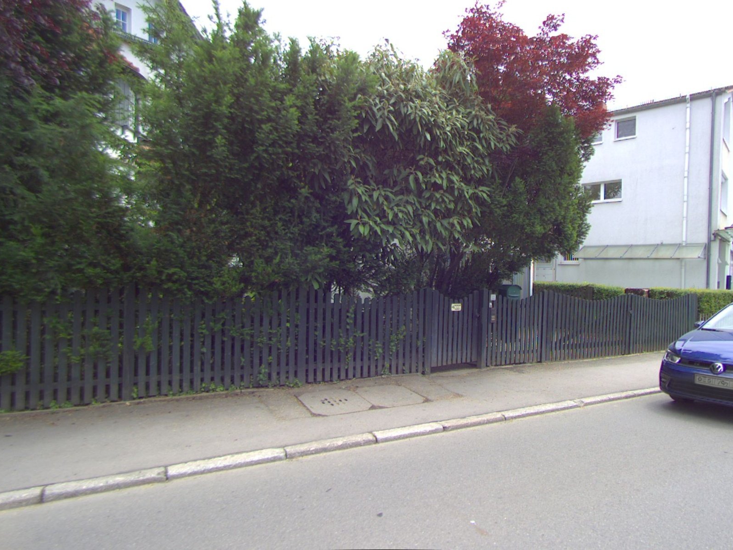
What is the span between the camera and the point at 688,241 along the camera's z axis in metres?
17.9

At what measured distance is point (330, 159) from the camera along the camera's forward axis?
5892mm

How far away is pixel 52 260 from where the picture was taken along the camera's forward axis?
502cm

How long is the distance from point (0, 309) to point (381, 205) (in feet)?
14.4

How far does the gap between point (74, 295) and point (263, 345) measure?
2.21 metres

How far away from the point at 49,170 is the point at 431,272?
23.8ft

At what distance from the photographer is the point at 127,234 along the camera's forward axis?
4971 mm

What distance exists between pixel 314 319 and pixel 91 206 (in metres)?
2.91

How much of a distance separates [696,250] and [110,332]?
20.3 m

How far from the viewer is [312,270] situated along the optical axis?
6.05 meters

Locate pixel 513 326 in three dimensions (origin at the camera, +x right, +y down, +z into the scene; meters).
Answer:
(2.70, 0.91, 8.14)

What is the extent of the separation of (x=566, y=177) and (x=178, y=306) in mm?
6307

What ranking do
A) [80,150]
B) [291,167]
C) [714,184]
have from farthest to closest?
[714,184] → [291,167] → [80,150]

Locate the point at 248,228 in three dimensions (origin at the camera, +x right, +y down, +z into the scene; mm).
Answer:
(-1416, -532, 5499)

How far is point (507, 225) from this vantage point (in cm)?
784

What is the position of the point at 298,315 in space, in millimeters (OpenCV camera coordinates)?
(-934, 540, 6279)

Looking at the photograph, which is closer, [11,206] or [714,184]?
[11,206]

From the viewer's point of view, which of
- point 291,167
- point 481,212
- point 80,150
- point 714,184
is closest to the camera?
point 80,150

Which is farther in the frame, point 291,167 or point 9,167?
point 291,167

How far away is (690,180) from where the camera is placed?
58.4 feet

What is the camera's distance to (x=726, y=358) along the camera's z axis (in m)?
5.50

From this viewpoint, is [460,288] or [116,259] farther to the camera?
[460,288]

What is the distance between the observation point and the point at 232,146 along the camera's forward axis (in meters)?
5.20
